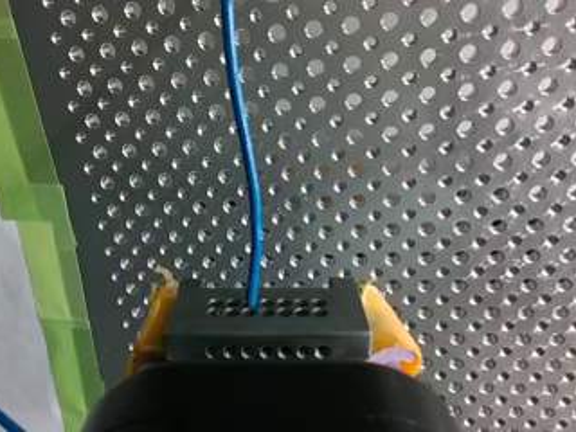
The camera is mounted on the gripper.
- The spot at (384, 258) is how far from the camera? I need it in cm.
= 34.5
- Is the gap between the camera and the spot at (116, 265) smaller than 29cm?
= No.
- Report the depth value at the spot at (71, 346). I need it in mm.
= 407
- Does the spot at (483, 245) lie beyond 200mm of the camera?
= Yes.
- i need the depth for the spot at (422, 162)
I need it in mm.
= 322
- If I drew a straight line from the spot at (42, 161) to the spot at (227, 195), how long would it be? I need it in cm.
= 12.4
